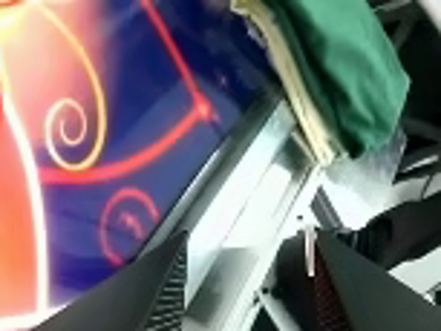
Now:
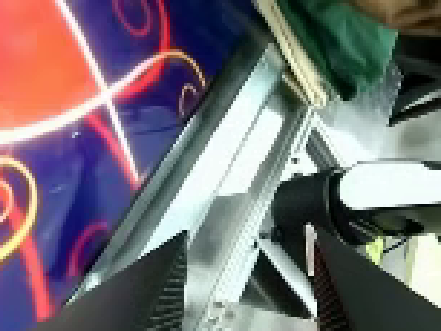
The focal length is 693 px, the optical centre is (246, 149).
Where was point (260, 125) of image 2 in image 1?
[268, 180]
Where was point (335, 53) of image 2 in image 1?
[346, 110]
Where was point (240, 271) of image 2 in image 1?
[240, 326]
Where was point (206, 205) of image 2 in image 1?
[211, 256]
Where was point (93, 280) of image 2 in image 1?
hidden
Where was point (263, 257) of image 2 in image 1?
[264, 314]
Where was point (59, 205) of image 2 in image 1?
[69, 249]
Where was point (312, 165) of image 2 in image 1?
[317, 223]
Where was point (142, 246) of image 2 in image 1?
hidden
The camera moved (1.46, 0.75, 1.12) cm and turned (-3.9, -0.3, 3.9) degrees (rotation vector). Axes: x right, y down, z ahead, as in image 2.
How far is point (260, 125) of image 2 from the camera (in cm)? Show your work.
Match in image 1: (268, 180)
Lens distortion: small
Corrected for the turn = (268, 180) rotated by (3.9, 0.3, -3.9) degrees = (272, 131)
Parallax in x = 272 - 260 = 12 px
Pixels from centre = 272 - 246 = 26 px
Depth = (focal length · move right - pixels from centre · move ahead) / parallax = (693 · 1.46 - 26 · 1.12) / 12 = (1011.78 - 29.12) / 12 = 982.66 / 12 = 81.9 cm
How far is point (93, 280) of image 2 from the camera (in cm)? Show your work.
Match in image 1: hidden, so can't triangulate
Depth ≈ 58.6 cm
